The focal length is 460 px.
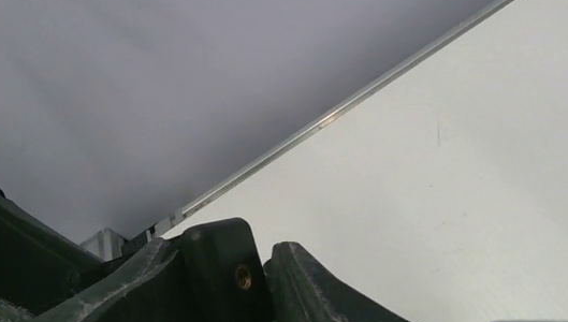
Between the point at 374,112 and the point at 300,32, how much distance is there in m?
0.11

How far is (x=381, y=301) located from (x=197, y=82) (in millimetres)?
287

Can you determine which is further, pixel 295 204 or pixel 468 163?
pixel 295 204

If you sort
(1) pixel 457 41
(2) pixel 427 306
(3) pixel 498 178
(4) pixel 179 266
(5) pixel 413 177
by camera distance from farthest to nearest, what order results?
1. (1) pixel 457 41
2. (5) pixel 413 177
3. (3) pixel 498 178
4. (2) pixel 427 306
5. (4) pixel 179 266

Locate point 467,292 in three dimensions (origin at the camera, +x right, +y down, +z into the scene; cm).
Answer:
(12.6, 9.1, 32.8)

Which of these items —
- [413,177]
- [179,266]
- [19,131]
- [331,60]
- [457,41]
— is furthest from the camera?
[331,60]

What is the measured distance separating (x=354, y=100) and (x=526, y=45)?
162 mm

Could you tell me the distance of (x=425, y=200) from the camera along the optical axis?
1.278ft

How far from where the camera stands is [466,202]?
0.37 metres

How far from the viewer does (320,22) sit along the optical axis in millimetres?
503

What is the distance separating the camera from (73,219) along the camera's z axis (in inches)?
20.95

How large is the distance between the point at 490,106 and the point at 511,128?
3.2cm

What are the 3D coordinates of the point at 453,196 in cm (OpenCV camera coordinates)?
(13.3, 2.9, 38.1)

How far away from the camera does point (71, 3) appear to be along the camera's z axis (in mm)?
403

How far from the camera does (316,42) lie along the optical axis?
1.686ft

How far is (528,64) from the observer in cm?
43.4

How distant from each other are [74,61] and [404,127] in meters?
0.32

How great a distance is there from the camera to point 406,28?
21.40 inches

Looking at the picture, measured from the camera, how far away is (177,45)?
46.0 centimetres

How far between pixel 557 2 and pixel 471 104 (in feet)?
0.43

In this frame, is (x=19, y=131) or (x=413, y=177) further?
(x=19, y=131)

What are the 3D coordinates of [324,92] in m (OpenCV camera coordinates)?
(0.045, -0.078, 0.555)

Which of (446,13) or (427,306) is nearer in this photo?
(427,306)
